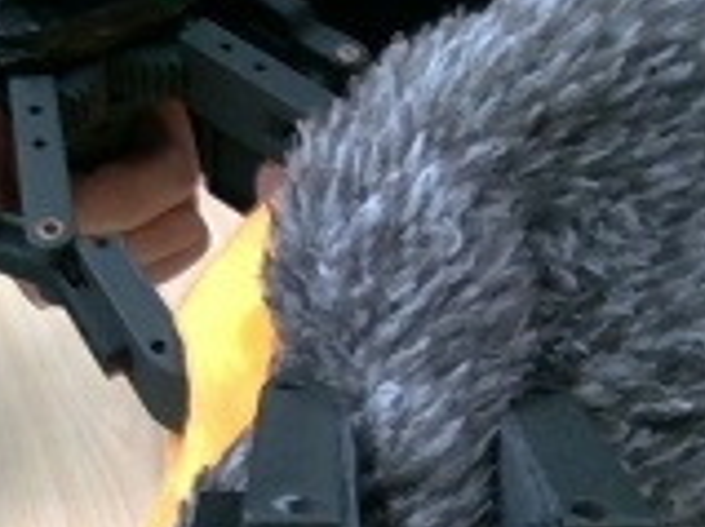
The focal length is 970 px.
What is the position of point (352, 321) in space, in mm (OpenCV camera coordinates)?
(0, 6, 92)

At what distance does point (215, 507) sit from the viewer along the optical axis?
0.087 m

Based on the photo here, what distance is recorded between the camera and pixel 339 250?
0.303 feet

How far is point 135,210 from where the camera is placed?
26.3 centimetres

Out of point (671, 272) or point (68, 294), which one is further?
point (68, 294)

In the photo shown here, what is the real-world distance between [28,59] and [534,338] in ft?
0.542

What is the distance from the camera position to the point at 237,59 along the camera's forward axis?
23.0cm

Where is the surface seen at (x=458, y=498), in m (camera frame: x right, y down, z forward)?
(0.010, 0.021, 0.087)

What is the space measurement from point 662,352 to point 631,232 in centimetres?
1.2

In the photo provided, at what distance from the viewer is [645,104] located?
0.314 feet

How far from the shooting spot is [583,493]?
0.075 metres

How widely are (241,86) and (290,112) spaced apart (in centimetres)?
1.5

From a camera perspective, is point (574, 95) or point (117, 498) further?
point (117, 498)

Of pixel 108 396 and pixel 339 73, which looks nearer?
pixel 339 73

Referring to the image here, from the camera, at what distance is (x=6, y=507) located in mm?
358

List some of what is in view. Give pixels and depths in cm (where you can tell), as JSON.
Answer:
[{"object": "grey fur", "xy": [614, 236], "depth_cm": 9.6}, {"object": "orange plush", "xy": [223, 356]}]

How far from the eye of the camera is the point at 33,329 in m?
0.465
